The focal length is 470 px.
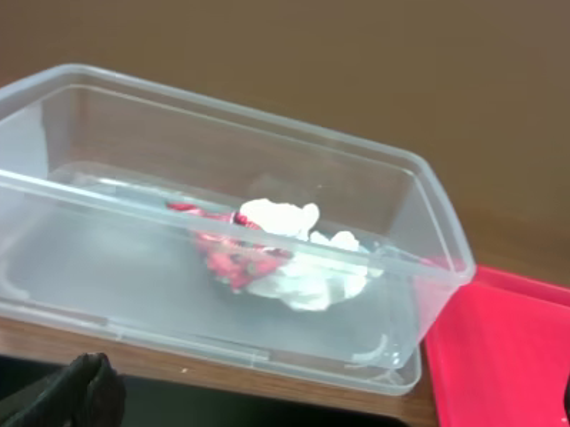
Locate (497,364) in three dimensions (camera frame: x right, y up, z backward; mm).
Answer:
(168, -120, -348)

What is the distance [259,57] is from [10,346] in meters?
0.397

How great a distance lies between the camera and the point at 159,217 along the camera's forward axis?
24.9 centimetres

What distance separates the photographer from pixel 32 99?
344 millimetres

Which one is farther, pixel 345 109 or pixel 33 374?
pixel 345 109

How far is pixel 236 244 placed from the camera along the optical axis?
0.827 ft

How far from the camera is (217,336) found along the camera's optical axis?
30.4 cm

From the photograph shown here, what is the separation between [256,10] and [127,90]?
0.681ft

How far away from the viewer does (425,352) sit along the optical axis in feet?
1.118

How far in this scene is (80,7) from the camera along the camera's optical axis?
54.8cm

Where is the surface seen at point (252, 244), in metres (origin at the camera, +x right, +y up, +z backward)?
(-0.017, -0.017, -0.251)

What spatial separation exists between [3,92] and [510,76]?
510 mm

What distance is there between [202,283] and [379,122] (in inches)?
15.06

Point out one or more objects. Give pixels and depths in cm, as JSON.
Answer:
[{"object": "wrapper", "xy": [225, 250], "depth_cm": 25.5}, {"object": "tissue", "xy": [305, 267], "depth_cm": 26.0}]

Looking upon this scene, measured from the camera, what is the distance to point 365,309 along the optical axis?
0.278 m

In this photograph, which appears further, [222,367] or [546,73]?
[546,73]

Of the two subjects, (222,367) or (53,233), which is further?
(222,367)

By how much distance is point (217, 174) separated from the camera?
0.435 meters
